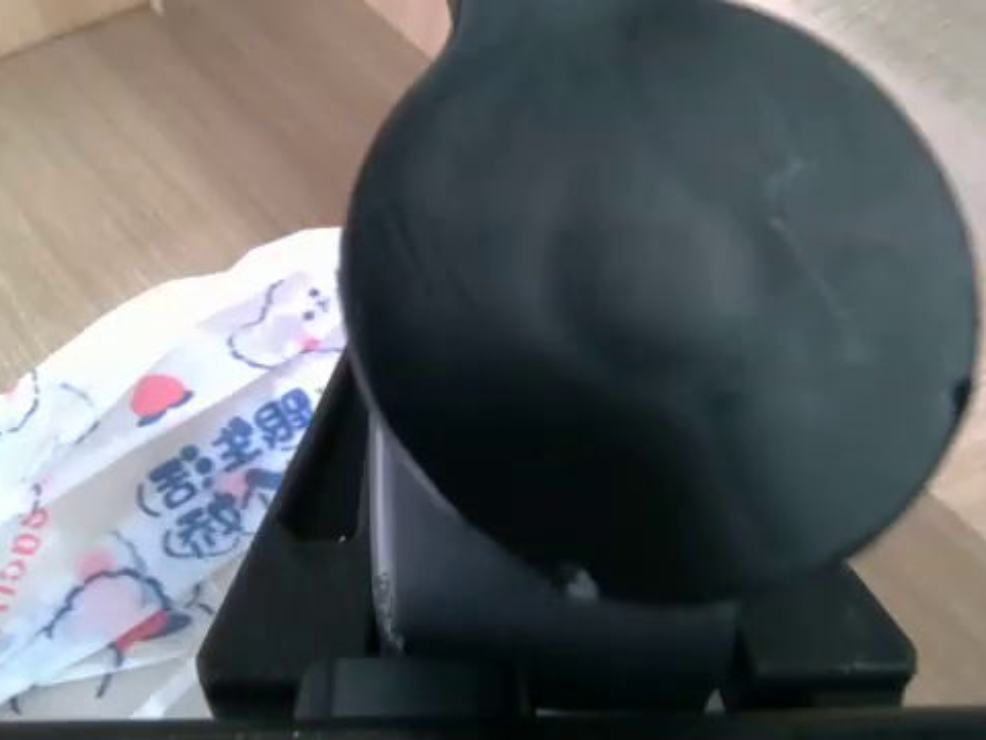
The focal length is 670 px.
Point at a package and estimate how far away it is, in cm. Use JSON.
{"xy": [5, 584], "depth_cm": 30.5}
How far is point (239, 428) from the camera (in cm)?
35.8
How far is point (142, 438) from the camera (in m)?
0.339
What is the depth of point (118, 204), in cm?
43.1
